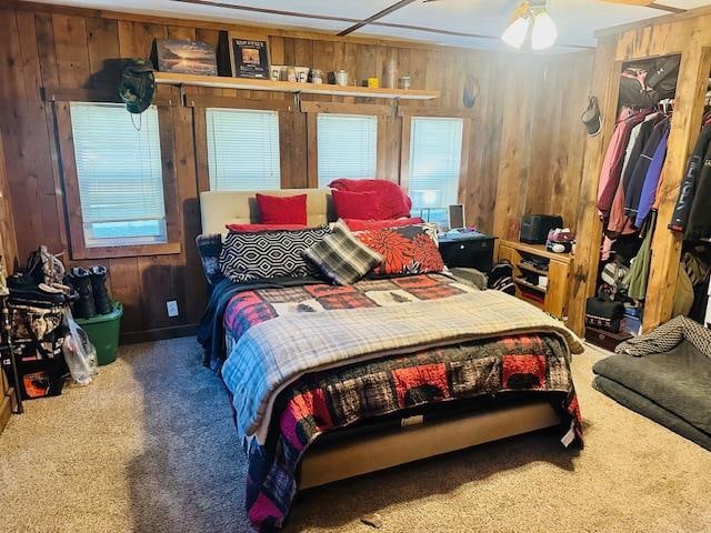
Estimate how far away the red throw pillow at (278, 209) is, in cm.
364.8
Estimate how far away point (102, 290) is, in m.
3.449
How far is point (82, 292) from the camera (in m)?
3.367
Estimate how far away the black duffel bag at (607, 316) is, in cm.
381.2
